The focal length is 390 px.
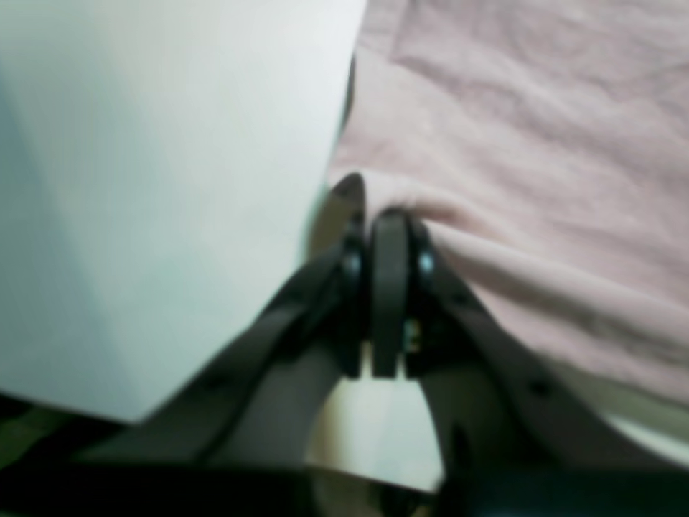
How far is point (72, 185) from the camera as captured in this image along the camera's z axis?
0.190m

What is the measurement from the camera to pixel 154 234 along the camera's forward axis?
191 mm

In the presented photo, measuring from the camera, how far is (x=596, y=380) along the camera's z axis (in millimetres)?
180

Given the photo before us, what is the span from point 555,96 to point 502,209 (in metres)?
0.063

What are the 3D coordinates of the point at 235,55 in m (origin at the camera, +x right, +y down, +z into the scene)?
(-0.050, -0.095, 0.187)

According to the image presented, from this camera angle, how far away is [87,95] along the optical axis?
0.188 metres

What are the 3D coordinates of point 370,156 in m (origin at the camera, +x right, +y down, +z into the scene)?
(0.013, -0.047, 0.180)

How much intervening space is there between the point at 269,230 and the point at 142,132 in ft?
0.239

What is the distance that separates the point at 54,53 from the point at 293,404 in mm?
203

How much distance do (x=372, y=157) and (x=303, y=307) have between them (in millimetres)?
113

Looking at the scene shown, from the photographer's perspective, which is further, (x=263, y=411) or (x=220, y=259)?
(x=220, y=259)

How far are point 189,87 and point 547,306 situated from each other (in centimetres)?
19.5

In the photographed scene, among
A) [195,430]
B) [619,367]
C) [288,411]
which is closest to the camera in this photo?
[195,430]

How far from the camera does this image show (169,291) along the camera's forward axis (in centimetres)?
19.3

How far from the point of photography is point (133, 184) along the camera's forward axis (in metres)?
0.190

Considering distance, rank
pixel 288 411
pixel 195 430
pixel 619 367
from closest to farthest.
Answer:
1. pixel 195 430
2. pixel 288 411
3. pixel 619 367

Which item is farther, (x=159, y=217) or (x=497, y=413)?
(x=159, y=217)

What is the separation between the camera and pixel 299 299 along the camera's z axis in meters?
0.088

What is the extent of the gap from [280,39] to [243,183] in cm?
7.0

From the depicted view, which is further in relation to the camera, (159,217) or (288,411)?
(159,217)

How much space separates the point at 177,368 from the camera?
19.5 centimetres

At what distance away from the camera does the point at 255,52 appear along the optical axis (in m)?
0.187

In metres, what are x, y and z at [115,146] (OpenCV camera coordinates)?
(-0.105, -0.052, 0.189)
